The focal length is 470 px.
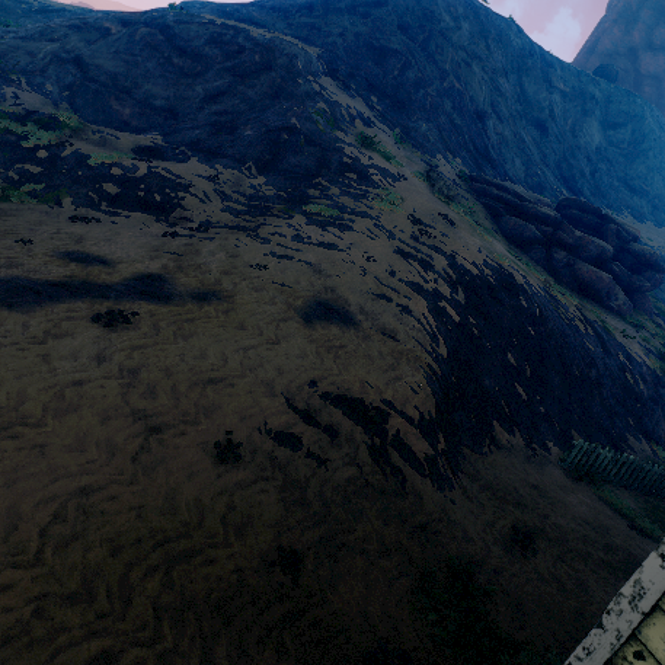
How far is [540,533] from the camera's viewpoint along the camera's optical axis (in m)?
9.05

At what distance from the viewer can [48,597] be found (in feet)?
14.0

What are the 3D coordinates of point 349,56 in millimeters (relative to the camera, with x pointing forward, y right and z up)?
(33703, 1272, 19086)

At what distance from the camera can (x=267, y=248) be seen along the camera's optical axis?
44.7ft

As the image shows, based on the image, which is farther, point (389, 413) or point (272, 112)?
point (272, 112)

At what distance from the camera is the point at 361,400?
9.00m

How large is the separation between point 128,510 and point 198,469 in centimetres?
113

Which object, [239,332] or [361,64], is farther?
[361,64]

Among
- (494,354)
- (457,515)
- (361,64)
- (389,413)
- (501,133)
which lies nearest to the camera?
(457,515)

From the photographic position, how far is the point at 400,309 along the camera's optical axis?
12716 mm

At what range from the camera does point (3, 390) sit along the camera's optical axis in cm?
626

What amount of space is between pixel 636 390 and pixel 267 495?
62.0ft

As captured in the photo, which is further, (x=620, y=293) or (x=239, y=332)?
(x=620, y=293)

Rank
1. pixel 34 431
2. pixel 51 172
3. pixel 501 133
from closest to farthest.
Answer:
pixel 34 431 < pixel 51 172 < pixel 501 133

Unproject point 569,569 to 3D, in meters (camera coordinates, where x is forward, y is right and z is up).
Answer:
(8.19, 4.38, -4.38)

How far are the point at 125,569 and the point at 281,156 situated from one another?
61.7 ft

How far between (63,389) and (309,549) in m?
4.12

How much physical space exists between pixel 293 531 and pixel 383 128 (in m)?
26.6

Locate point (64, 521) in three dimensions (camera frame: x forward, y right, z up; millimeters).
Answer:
(4995, -2892, -2060)

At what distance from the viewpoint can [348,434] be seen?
27.2 ft

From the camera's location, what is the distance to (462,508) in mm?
8513

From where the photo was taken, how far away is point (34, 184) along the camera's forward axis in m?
16.0

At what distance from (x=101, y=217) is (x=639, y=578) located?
15941 mm
